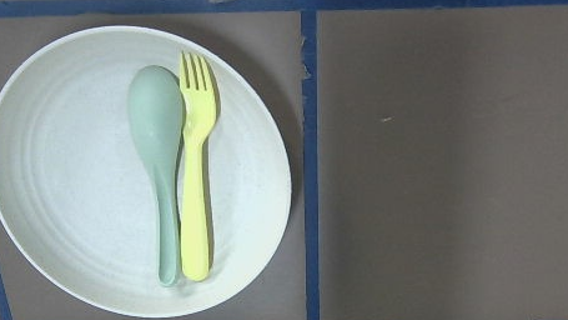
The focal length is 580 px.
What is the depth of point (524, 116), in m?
0.387
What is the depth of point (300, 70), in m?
0.379
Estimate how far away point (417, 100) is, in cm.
38.4
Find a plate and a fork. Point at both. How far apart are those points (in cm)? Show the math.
Plate: at (68, 196), depth ≈ 40.6 cm
Fork: at (196, 184), depth ≈ 39.4 cm
Gap across the image ≈ 9.2 cm
Depth gap = 40.6 − 39.4 = 1.2 cm
Total distance = √(gap across the image² + depth gap²) = √(9.2² + 1.2²) = 9.3 cm
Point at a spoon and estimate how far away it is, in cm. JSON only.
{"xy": [160, 158], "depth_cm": 38.2}
